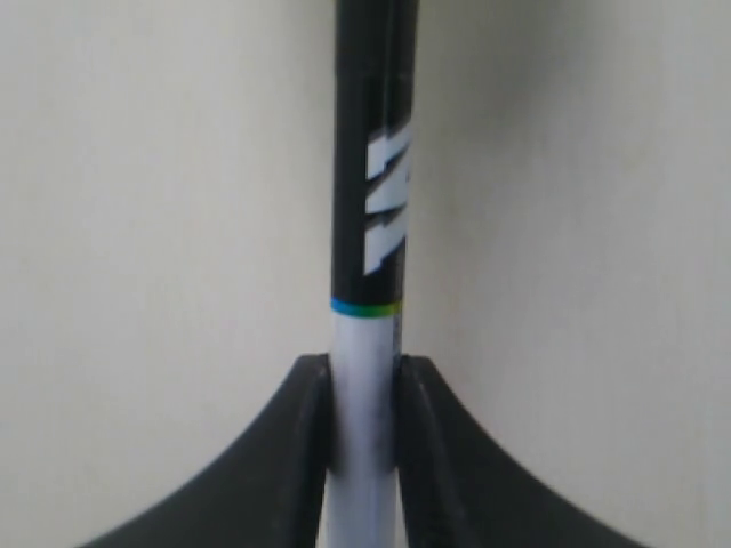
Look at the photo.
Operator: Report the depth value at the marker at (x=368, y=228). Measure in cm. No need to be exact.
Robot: It's 9 cm away.
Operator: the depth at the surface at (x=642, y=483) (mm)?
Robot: It's roughly 133 mm from the lens.
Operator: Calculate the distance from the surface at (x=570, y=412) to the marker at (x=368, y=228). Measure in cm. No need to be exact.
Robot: Just about 8 cm.
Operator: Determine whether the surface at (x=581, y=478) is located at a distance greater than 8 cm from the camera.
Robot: yes
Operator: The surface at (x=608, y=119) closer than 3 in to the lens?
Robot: no
